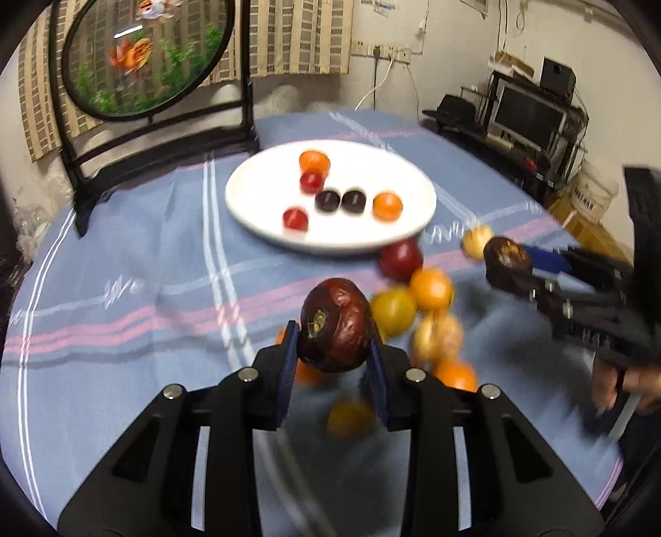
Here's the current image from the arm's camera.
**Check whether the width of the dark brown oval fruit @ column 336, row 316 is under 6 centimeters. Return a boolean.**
true

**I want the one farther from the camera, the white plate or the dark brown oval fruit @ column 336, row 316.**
the white plate

